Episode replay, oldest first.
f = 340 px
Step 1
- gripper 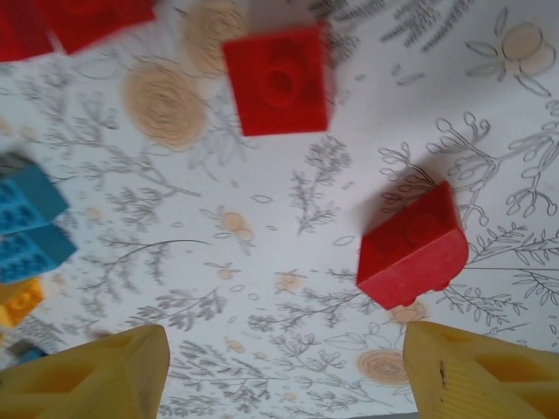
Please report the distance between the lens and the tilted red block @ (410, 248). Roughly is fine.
127 mm
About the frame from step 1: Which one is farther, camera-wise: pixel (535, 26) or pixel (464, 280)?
pixel (464, 280)
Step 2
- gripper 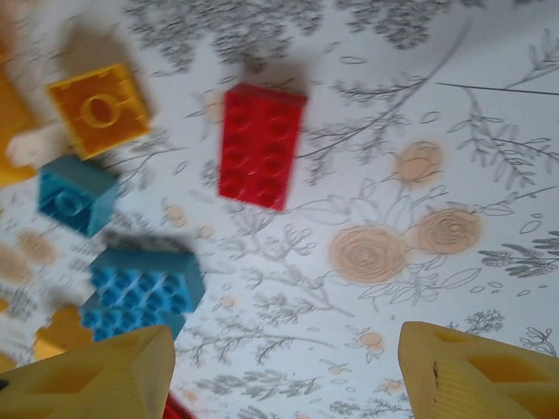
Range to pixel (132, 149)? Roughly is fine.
176 mm
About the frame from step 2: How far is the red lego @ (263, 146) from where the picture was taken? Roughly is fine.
137 mm
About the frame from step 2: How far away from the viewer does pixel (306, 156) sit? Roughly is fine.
158 mm
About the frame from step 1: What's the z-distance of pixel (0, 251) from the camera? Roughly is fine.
218 mm
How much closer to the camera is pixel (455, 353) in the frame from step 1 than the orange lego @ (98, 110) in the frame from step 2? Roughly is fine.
77 mm
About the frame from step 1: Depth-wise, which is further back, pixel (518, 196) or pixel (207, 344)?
pixel (207, 344)
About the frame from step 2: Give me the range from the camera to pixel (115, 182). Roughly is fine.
182 mm
